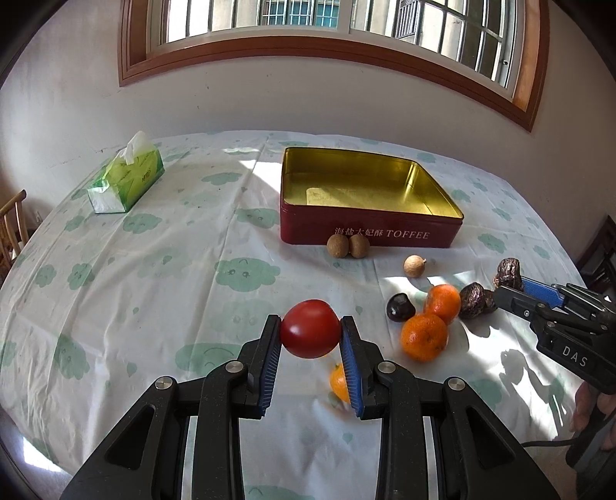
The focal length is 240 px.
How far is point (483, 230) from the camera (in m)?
0.33
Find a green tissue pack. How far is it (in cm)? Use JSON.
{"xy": [123, 181], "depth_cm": 27.1}
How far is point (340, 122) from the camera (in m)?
0.63
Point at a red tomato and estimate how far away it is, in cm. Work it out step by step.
Pixel: (311, 330)
Edges: (286, 348), (334, 311)
Size in the image = sqrt((334 - 286)^2 + (348 - 311)^2) = 61 px
Physical size: about 2.9 cm
Depth = focal length * physical size / size in the image = 240 * 2.9 / 61 = 11.4 cm
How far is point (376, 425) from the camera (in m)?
0.14
